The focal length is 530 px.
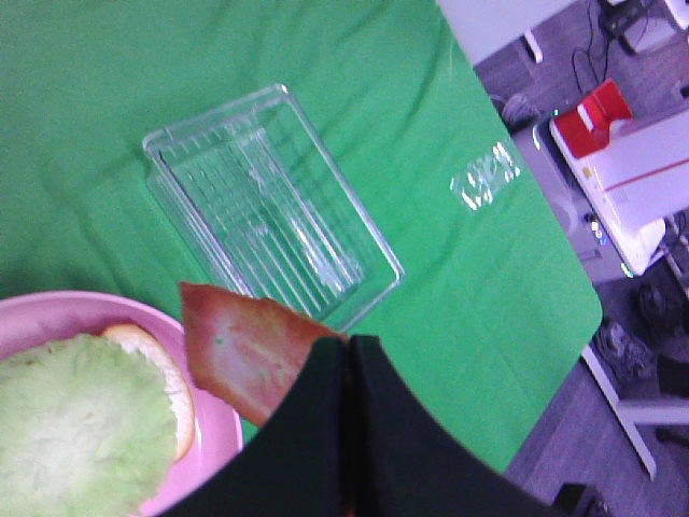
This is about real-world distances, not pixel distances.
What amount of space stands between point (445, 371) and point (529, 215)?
0.255 m

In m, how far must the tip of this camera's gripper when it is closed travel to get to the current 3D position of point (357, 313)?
0.293

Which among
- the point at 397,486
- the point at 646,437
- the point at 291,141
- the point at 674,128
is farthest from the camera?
the point at 646,437

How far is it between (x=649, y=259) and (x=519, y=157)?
4.429 feet

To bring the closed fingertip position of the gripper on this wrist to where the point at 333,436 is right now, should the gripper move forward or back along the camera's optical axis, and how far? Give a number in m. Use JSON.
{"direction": "back", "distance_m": 0.042}

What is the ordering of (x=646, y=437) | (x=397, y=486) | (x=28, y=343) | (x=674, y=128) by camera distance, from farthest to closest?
(x=646, y=437) > (x=674, y=128) > (x=28, y=343) > (x=397, y=486)

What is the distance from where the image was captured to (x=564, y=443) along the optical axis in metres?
1.636

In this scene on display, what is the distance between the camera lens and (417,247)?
0.533m

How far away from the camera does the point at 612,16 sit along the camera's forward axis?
2591 mm

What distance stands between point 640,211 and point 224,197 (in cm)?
158.6

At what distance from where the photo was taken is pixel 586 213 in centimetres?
173.2

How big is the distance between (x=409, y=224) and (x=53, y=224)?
31.7 centimetres

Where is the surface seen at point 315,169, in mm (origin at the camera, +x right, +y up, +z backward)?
(-24, 59, -484)

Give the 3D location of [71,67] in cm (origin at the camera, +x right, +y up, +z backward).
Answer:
(-19.5, 12.0, -38.6)

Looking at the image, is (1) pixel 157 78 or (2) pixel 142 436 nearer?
(2) pixel 142 436

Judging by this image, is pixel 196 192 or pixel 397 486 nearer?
pixel 397 486

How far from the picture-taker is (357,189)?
50.9 centimetres

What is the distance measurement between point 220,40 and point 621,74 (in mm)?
2671

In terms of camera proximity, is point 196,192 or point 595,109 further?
point 595,109

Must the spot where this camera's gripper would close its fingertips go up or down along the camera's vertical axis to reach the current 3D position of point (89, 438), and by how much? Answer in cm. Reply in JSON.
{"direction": "down", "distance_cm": 8.2}

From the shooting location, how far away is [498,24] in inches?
27.75

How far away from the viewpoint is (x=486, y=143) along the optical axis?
0.651m

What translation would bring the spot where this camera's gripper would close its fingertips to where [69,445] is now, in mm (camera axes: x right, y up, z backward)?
(-149, -83, -173)

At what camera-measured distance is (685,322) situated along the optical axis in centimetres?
219.6

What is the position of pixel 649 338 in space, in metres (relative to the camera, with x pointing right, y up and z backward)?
(1.217, -0.411, -2.124)

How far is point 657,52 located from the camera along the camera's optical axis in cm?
297.9
